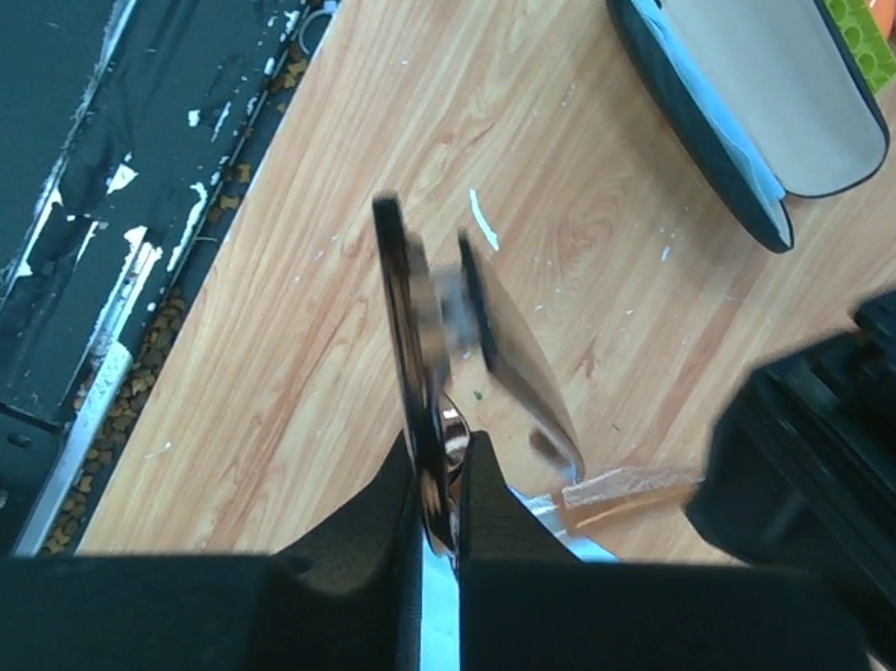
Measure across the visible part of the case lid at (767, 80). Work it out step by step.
True size ≈ 8.8 cm
Edges: (680, 136), (838, 36)
Size in the image = √((838 − 680)² + (136 − 36)²) = 187 px
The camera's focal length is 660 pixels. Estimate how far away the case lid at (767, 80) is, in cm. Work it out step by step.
Distance = focal length × true size ÷ size in the image = 660 × 8.8 ÷ 187 = 31.1 cm
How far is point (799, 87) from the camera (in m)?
0.334
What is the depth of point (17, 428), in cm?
32.1
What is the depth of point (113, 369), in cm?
32.6
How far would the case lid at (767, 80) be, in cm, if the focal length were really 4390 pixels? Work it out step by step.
Distance = focal length × true size ÷ size in the image = 4390 × 8.8 ÷ 187 = 206.6 cm
